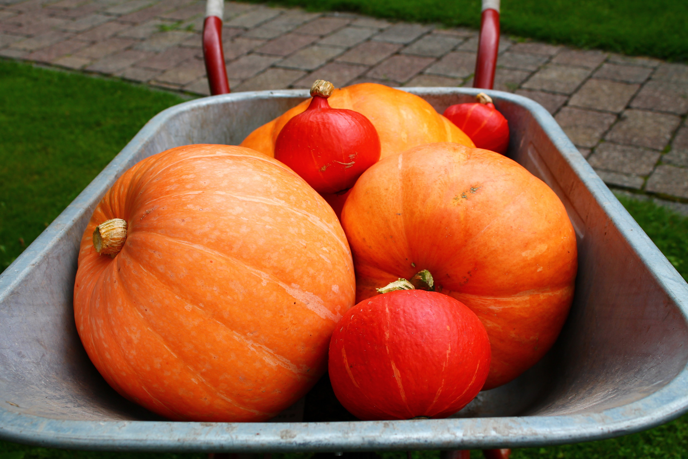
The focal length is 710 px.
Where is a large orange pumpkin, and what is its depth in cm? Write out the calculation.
Location: (212, 285)
Edges: (161, 413), (266, 157)
Apparent span = sqrt((266 - 161)^2 + (413 - 157)^2) = 277 px
Actual span ≈ 30.0 cm
Distance = focal length * actual span / apparent span = 710 * 30.0 / 277 = 76.9 cm
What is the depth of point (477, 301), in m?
0.832
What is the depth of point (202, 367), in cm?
74.6
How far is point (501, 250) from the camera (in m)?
0.813
